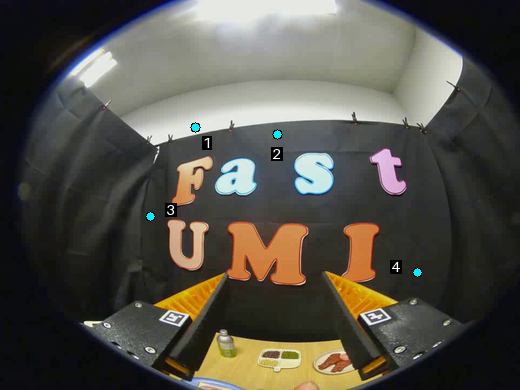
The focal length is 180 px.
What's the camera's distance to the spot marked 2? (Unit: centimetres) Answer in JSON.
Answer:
{"estimate_cm": 102.3}
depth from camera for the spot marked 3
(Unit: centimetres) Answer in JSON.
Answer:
{"estimate_cm": 111.5}
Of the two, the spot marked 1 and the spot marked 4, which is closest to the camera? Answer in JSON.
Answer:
{"estimate": "spot marked 4"}
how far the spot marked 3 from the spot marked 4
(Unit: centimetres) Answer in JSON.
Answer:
{"estimate_cm": 164.7}
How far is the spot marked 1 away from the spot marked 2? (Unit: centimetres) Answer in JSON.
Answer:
{"estimate_cm": 106.5}
